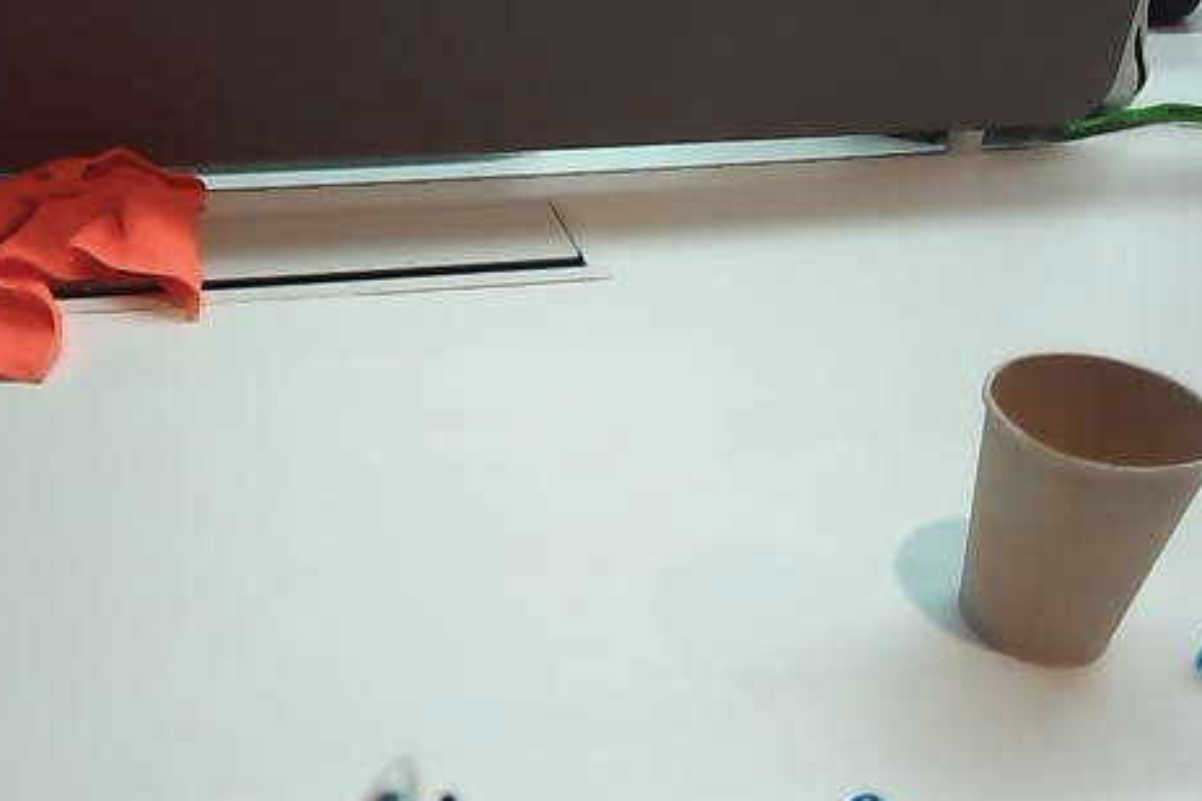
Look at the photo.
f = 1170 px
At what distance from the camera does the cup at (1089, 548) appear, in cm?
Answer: 37.9
